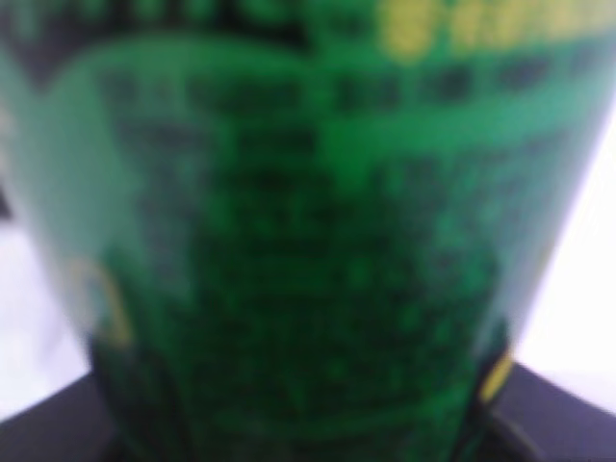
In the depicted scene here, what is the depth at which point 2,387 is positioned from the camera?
0.202m
